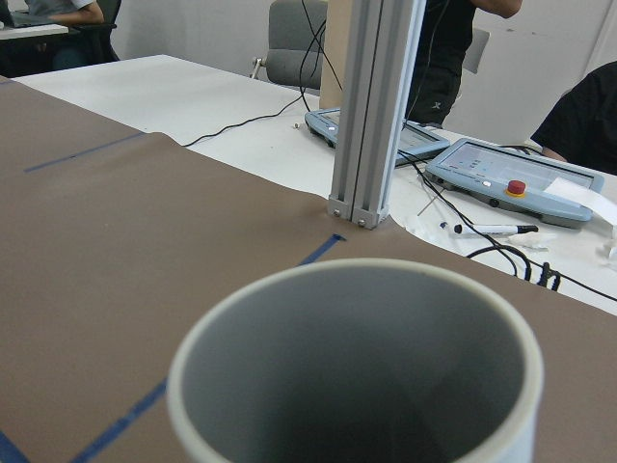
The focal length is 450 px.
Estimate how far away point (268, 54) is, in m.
2.36
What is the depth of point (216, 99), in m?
1.22
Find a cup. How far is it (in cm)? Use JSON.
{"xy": [378, 361], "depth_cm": 13.3}
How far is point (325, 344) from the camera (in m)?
0.13
